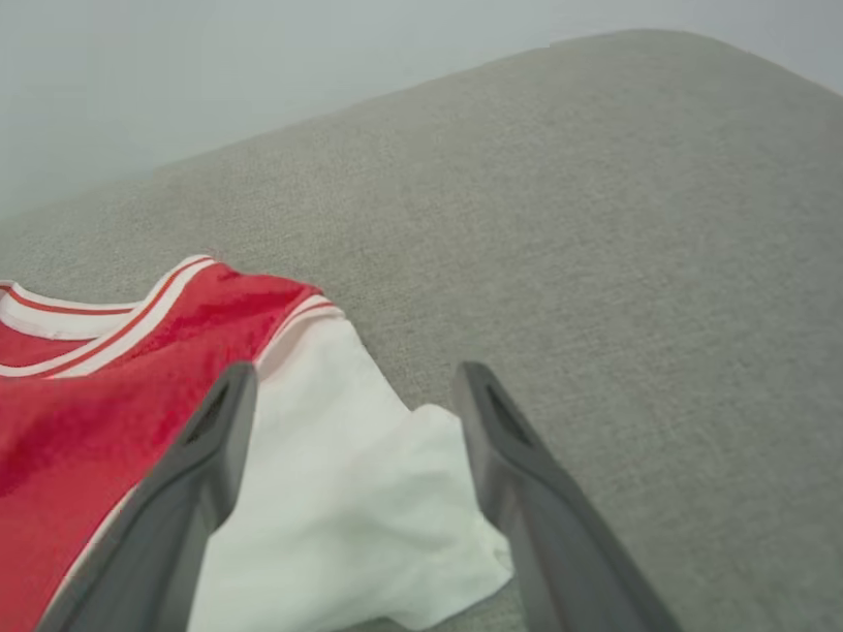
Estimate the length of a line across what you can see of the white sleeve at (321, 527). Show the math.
Physical size: about 9.4 cm
Opposite edges: (279, 352), (345, 627)
Apparent size = sqrt((345 - 279)^2 + (627 - 352)^2) = 283 px
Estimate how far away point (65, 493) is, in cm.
18.3
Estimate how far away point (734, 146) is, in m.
0.239
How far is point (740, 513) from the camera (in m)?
0.140
